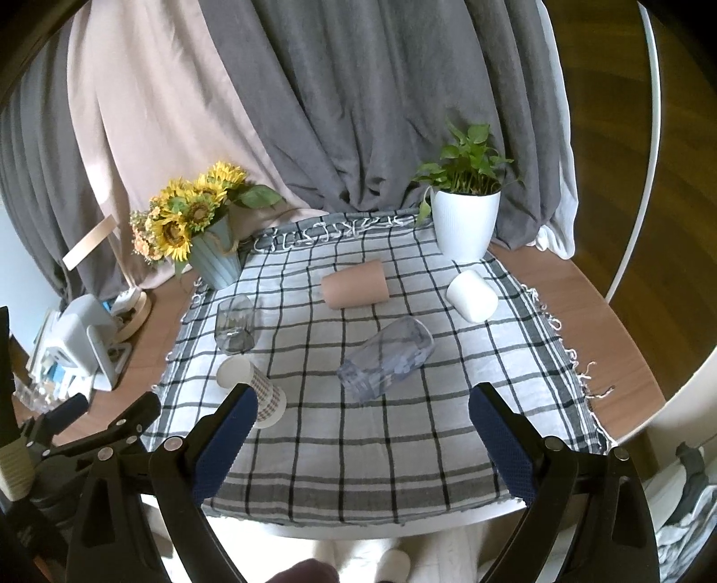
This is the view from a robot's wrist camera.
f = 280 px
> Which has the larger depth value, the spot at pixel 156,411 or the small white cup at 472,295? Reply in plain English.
The small white cup at 472,295, by depth.
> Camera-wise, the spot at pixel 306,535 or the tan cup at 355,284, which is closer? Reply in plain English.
It looks like the spot at pixel 306,535 is nearer.
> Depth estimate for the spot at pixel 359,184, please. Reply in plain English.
23.5 inches or so.
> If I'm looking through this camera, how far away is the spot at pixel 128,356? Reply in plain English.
Looks like 18.6 inches.
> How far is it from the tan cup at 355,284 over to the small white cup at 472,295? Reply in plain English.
They're about 7.2 inches apart.
